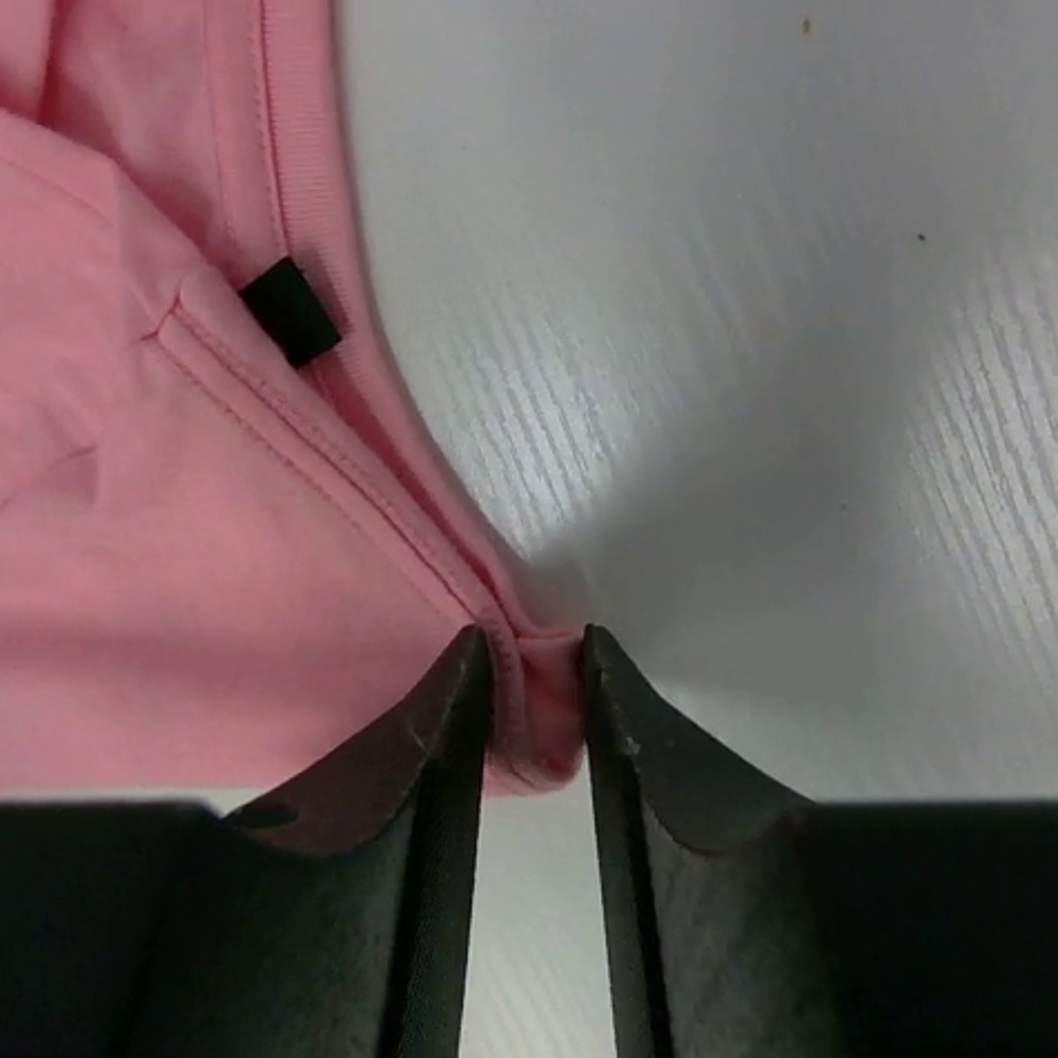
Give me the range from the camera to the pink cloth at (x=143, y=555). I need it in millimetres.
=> I'd estimate 168 mm.
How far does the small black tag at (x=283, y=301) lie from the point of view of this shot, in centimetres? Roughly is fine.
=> 14 cm.
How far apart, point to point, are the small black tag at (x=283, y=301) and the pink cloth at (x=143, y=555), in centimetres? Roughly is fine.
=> Roughly 6 cm in a straight line.
